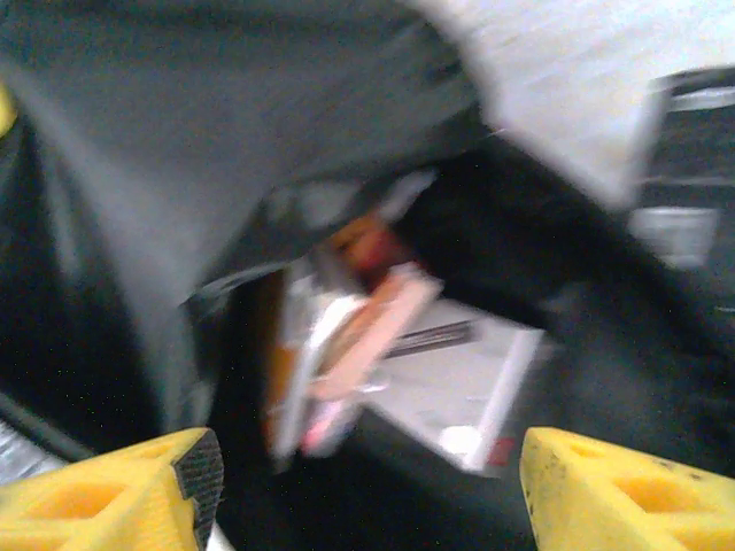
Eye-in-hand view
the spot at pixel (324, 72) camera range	0.179m
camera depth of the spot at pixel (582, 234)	0.284m
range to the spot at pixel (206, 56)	0.156m
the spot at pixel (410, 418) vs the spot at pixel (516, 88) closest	the spot at pixel (410, 418)
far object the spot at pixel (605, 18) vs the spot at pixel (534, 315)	the spot at pixel (605, 18)
